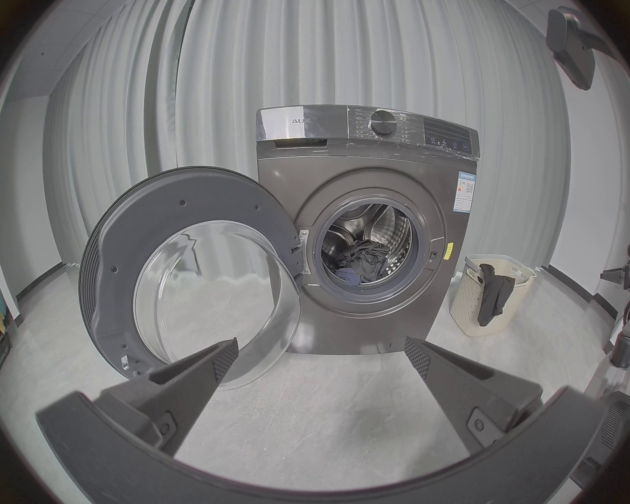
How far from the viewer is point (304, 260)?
19.92 inches

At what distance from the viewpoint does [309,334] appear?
622 mm

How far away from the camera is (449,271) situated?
487 mm

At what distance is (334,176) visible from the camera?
404 millimetres

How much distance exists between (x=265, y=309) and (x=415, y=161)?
0.50m

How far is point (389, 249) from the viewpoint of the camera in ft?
2.17

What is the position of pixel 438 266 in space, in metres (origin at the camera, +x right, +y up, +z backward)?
(0.387, -0.046, -0.486)

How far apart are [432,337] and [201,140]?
163.9 centimetres

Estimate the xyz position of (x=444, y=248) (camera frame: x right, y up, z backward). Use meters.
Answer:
(0.386, 0.009, -0.461)

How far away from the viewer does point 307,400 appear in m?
0.51

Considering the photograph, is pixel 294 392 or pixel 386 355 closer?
pixel 294 392

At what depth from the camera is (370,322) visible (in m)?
0.58

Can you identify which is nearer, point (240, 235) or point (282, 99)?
point (240, 235)

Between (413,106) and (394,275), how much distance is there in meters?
0.96

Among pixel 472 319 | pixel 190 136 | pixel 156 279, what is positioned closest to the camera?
pixel 156 279

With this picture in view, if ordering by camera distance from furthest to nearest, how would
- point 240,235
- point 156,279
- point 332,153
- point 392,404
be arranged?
1. point 392,404
2. point 332,153
3. point 240,235
4. point 156,279

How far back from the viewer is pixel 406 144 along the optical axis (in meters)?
0.35

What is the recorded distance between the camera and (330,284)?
21.10 inches

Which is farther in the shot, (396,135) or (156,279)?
(396,135)

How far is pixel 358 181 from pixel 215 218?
329mm

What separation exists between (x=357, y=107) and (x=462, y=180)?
1.094 ft

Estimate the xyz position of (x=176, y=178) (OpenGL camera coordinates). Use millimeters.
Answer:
(-190, 101, -196)

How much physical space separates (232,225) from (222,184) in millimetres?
68
